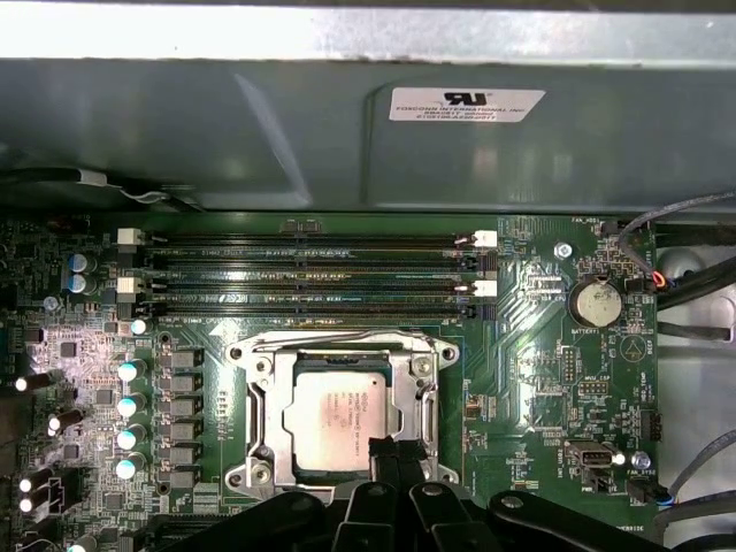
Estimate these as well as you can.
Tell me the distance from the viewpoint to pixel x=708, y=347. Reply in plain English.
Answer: Roughly 222 mm from the viewpoint.
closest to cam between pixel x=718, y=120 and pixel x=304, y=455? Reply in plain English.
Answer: That would be pixel x=718, y=120.
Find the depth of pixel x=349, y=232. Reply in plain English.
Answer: 203 mm or so.
